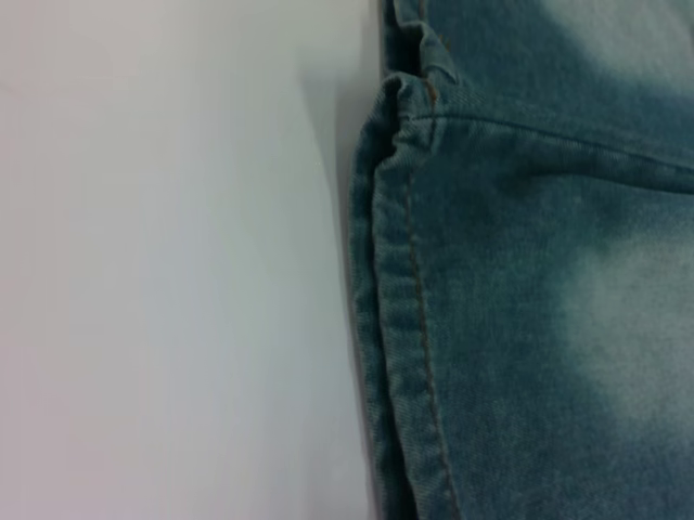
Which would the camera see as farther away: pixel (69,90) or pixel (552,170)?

Pixel (552,170).

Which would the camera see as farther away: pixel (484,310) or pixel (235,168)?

Pixel (484,310).

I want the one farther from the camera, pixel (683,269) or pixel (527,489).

Pixel (683,269).

